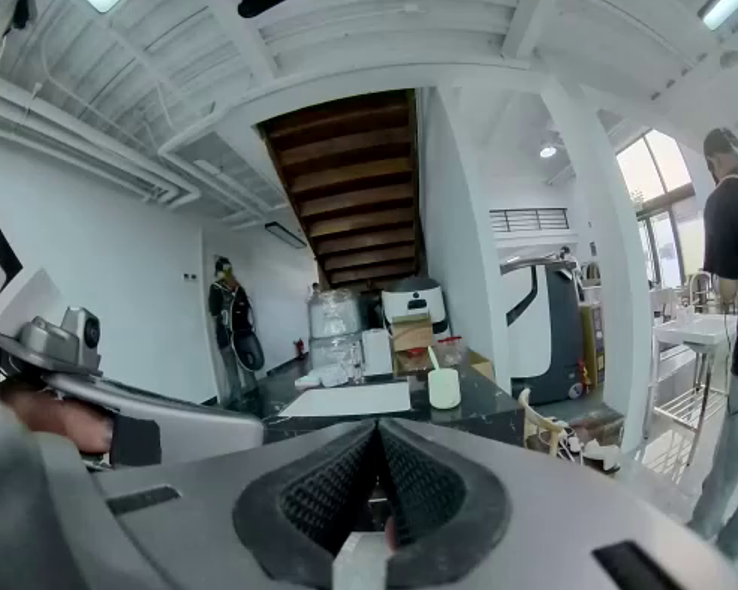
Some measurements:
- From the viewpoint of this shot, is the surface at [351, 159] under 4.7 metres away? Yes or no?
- yes
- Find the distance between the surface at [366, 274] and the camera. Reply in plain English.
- The range from the camera to the surface at [366, 274] is 3.15 metres.
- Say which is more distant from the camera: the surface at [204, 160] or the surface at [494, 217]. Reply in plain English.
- Given the surface at [204, 160] and the surface at [494, 217], the farther one from the lens is the surface at [494, 217].
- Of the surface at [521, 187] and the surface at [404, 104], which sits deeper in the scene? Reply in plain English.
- Ranking the surface at [521, 187] and the surface at [404, 104] by depth, the farther comes out as the surface at [521, 187].
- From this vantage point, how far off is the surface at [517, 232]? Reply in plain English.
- The distance from the camera to the surface at [517, 232] is 6.24 metres.
